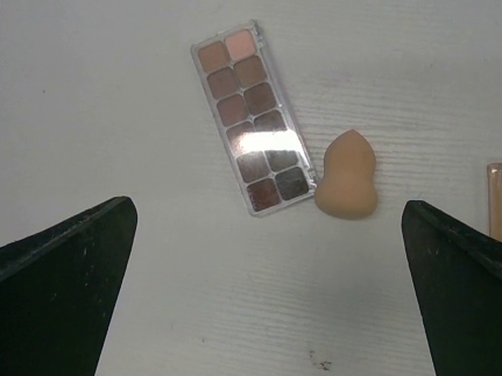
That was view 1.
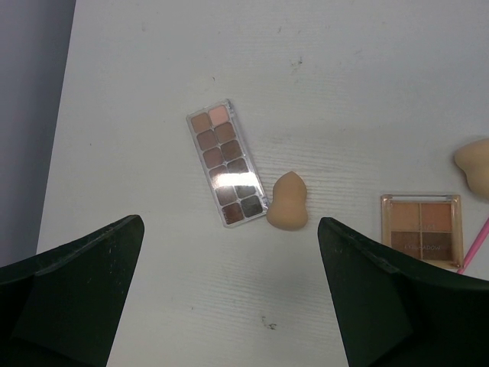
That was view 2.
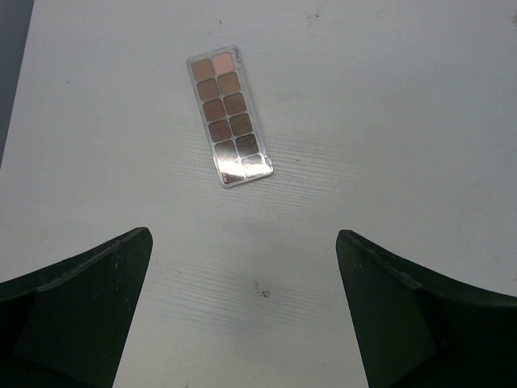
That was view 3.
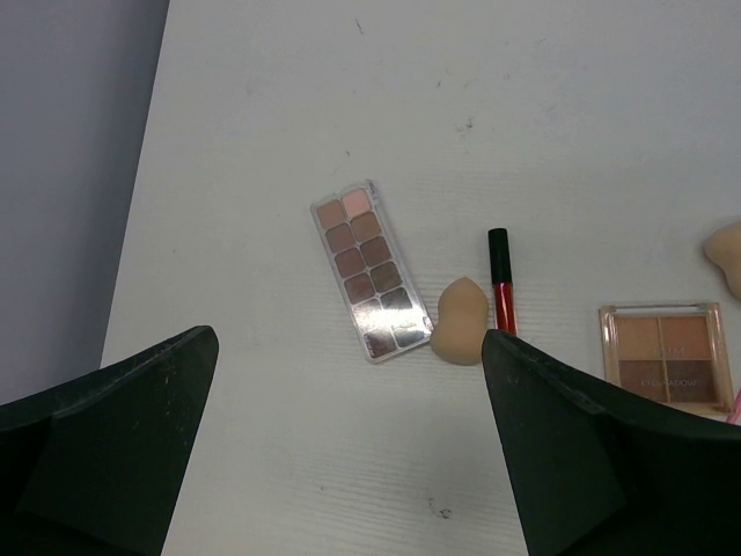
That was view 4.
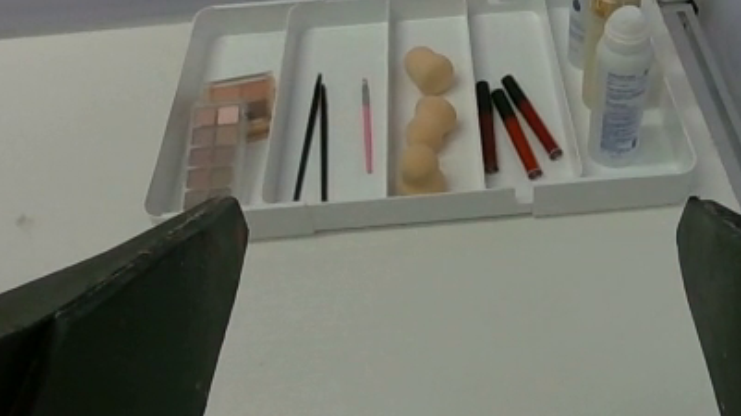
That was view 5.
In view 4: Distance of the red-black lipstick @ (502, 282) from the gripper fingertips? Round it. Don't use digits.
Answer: eighteen centimetres
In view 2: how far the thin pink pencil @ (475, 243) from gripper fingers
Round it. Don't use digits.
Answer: twenty-five centimetres
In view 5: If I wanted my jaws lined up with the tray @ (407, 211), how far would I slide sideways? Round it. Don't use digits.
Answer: left: four centimetres
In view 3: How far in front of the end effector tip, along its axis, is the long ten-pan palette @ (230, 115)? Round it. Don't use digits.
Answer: seventeen centimetres
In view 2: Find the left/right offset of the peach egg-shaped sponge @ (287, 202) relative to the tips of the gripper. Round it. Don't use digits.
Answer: right: five centimetres
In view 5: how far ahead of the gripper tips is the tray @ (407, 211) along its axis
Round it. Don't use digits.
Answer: twenty-four centimetres
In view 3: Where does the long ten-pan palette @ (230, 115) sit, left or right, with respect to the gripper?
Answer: left
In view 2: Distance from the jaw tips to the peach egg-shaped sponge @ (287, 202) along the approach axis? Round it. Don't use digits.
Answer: eight centimetres
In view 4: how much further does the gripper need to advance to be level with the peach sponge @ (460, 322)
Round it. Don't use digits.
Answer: eight centimetres
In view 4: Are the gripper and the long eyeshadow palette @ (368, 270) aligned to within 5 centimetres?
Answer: no
